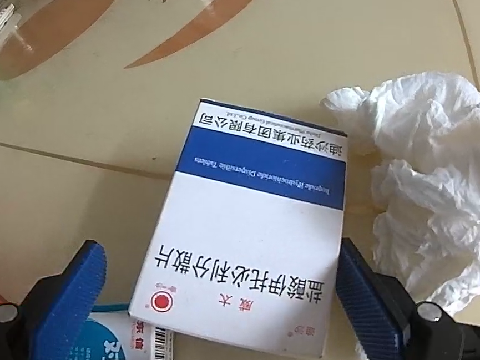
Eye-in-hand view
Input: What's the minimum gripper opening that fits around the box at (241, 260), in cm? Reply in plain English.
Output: Best guess: 6.0 cm.
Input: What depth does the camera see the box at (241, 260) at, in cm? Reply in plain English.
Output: About 10.2 cm.
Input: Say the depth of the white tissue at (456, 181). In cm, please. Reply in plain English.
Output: About 8.1 cm.
